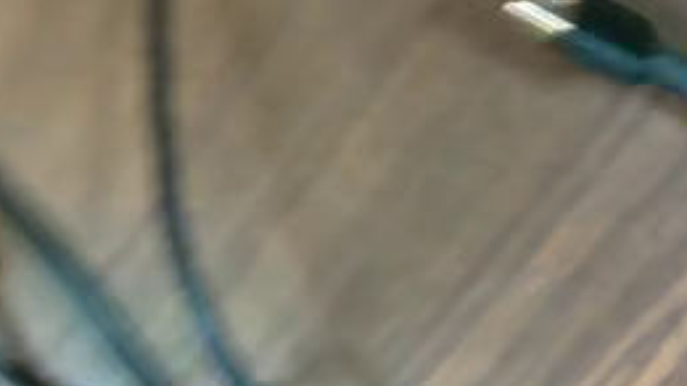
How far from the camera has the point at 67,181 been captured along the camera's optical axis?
0.718 feet

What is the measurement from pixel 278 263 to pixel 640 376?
86mm

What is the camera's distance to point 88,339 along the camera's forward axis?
223 millimetres

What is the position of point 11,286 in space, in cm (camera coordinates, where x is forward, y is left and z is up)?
(22.3, 9.1, -2.6)

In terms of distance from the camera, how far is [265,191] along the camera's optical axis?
8.45 inches

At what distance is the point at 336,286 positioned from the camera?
21.6cm

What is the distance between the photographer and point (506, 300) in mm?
212

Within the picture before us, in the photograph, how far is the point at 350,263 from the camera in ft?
0.70

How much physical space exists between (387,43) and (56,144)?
0.09 meters

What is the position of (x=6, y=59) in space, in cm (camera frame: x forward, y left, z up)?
(21.7, 9.0, 3.6)

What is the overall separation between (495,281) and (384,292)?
0.03m

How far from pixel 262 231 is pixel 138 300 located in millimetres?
38

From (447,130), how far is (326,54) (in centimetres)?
3.4

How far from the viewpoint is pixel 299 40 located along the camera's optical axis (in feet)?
0.69

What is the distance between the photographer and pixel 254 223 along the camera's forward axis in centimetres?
21.6

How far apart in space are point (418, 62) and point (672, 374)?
90 mm

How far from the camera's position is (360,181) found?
21.2 centimetres

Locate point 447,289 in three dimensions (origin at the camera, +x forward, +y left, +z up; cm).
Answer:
(21.4, -2.3, -2.3)
